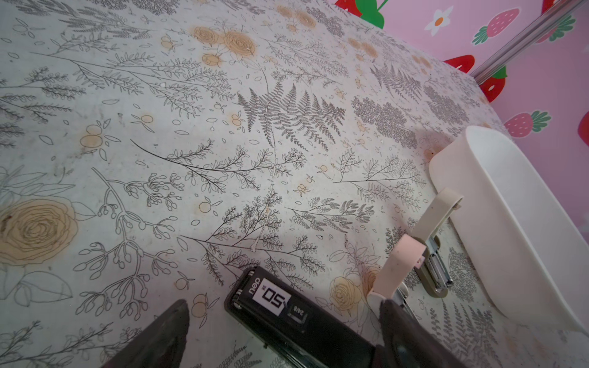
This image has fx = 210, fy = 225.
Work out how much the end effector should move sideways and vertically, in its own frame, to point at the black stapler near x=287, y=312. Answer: right by 0.2 cm, down by 3.3 cm
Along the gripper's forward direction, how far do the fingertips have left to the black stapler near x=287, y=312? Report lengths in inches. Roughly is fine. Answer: 1 inch
